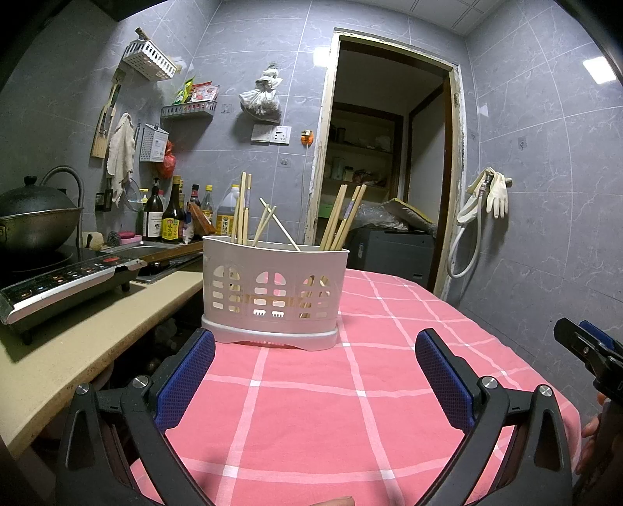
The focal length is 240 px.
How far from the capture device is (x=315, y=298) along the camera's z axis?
11.29 inches

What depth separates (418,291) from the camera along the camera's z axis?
1.948 feet

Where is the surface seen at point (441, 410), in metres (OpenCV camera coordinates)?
(0.130, 0.150, 0.182)

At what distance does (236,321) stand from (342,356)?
0.139 meters

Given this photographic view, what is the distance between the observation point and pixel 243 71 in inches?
33.96

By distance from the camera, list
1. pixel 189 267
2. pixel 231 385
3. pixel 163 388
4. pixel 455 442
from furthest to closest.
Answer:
pixel 189 267 → pixel 231 385 → pixel 455 442 → pixel 163 388

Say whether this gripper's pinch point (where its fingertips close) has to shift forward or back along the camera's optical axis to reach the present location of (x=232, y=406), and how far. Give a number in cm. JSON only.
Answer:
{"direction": "forward", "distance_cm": 4.1}

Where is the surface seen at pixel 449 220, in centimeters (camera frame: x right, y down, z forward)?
(69.9, -21.6, 107.1)

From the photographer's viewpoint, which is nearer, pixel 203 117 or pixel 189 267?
pixel 189 267

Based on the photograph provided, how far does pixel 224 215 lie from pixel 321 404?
885 millimetres

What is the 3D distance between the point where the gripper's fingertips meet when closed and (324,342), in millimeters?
182

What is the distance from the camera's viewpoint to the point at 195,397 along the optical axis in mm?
171

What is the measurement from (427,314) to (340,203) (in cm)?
30.2

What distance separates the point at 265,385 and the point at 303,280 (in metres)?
0.126

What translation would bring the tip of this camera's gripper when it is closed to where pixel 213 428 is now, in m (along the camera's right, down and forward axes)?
(-0.077, 0.095, 0.011)

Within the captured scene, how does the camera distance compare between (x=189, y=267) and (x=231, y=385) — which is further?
(x=189, y=267)

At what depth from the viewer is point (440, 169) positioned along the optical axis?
4.740 feet

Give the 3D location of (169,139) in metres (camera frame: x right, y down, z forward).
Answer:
(-0.716, -0.611, 0.915)

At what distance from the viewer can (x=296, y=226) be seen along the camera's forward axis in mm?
1036

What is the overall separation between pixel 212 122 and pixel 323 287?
1.055 m

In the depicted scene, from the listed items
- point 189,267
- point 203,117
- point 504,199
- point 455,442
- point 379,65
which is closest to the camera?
point 455,442

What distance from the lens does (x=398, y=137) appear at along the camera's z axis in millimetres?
2068

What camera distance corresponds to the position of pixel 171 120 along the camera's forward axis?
0.875 m

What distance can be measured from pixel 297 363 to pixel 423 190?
1.867 m

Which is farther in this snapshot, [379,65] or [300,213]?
[379,65]

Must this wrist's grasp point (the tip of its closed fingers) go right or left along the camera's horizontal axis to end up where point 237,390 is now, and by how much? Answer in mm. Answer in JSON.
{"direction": "left", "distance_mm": 70}

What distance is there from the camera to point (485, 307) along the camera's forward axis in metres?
0.880
